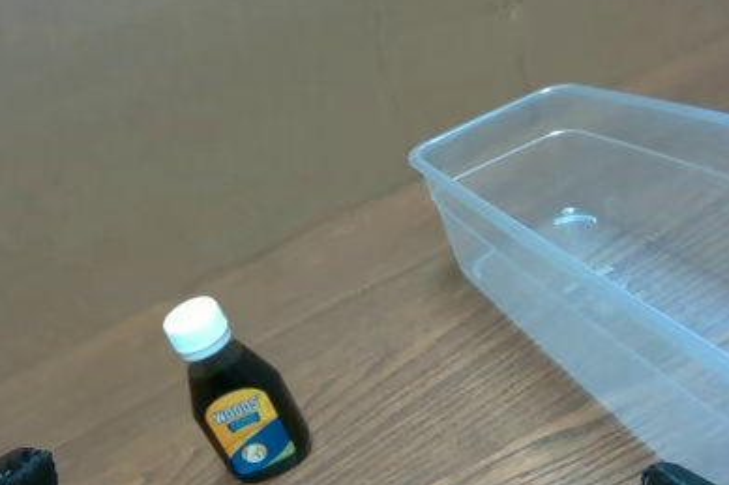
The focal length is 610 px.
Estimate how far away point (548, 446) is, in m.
0.300
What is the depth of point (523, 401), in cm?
33.1
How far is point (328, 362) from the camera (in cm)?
42.6
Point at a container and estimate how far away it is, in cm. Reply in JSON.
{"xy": [703, 248], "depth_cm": 36.9}
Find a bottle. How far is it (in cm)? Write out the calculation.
Location: (250, 418)
Edge pixels: (193, 411), (270, 365)
Size in the image = sqrt((270 - 193)**2 + (411 - 365)**2) = 90 px
Physical size ~ 4.8 cm
Distance = focal length * physical size / size in the image = 610 * 4.8 / 90 = 32.5 cm
